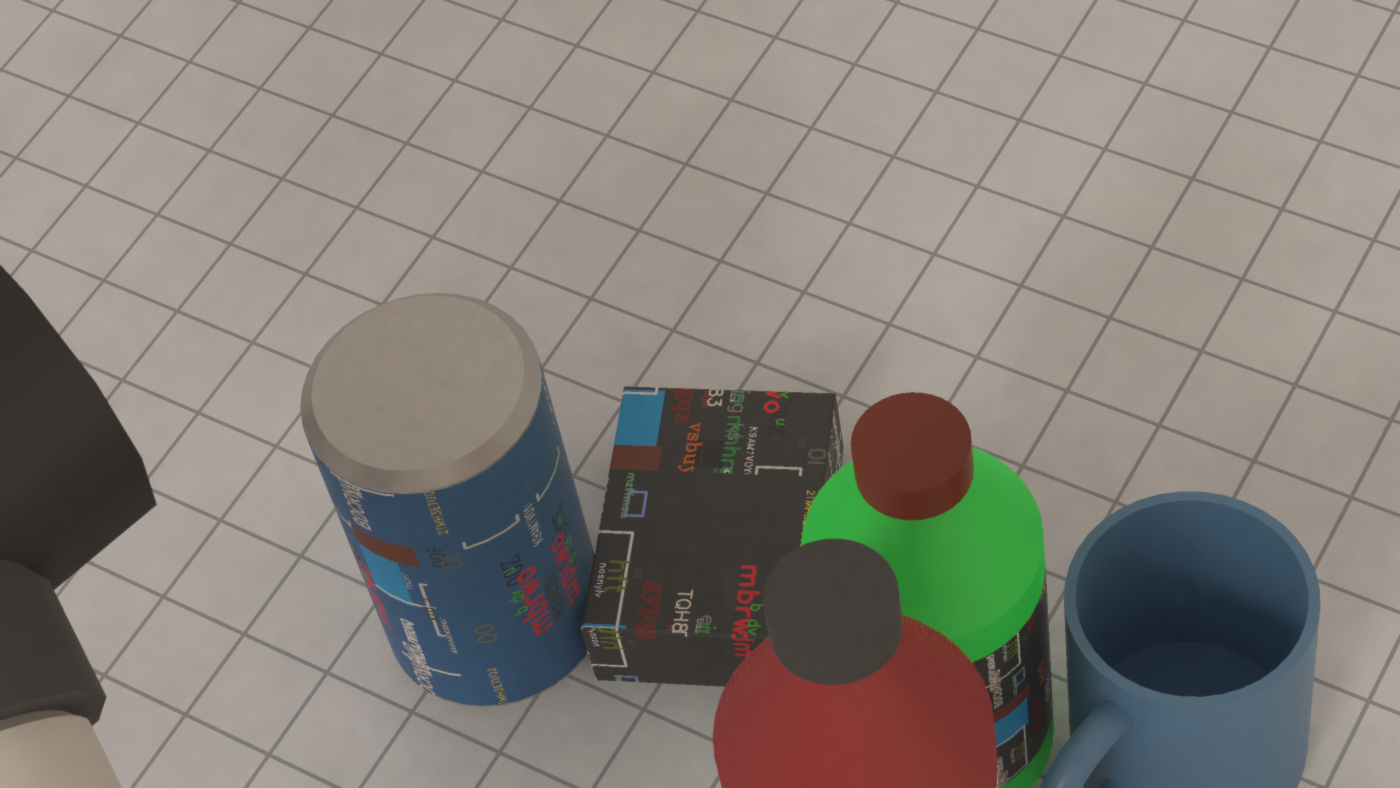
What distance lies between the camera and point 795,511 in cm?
85.9

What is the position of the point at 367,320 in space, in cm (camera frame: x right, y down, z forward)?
(-9.1, -2.0, 80.2)

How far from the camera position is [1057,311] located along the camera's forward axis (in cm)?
92.7

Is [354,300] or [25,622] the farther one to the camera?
[354,300]

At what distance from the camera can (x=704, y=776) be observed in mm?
846

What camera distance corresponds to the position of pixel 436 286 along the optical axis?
964 millimetres

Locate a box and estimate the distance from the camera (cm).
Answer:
[700,526], 86.0 cm

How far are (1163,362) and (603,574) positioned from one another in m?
0.191

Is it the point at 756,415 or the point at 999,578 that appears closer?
the point at 999,578

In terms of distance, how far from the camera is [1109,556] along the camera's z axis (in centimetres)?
79.8

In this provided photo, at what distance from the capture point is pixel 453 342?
2.605 feet

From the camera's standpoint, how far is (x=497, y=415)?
778 millimetres

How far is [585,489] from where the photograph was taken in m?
0.910

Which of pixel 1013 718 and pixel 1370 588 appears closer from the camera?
pixel 1013 718

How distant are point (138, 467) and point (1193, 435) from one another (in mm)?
382

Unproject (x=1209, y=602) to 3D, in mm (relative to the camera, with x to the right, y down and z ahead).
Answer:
(144, 59, 828)

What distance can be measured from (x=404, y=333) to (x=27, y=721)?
227 mm
